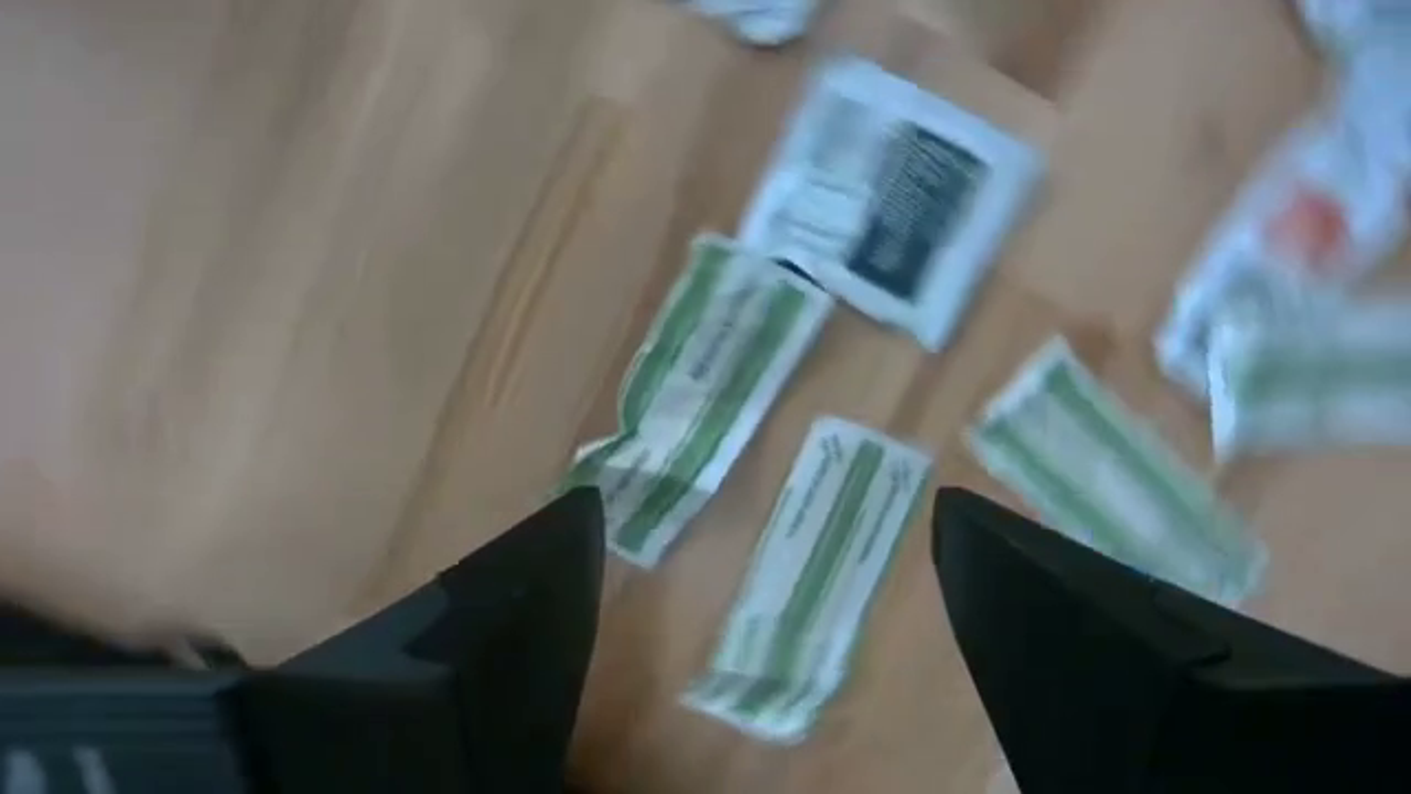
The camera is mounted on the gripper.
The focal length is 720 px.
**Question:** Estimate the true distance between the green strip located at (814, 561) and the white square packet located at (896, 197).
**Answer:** about 9.1 cm

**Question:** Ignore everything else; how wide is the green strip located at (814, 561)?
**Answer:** about 3.3 cm

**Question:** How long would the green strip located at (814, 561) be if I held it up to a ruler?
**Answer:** about 8.5 cm

